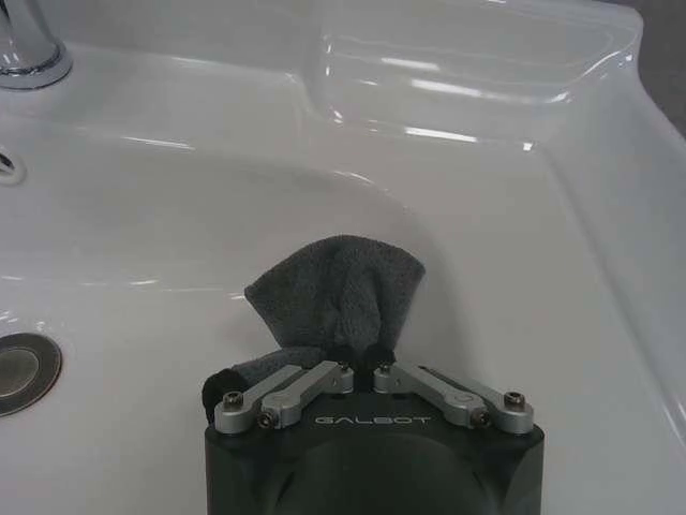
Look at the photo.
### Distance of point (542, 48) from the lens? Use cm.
28.7 cm

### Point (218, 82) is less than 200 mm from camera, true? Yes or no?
no

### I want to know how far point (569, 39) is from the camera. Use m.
0.283 m

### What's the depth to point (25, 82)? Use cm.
25.5 cm

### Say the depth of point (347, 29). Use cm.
27.8 cm

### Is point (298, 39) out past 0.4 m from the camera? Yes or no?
no

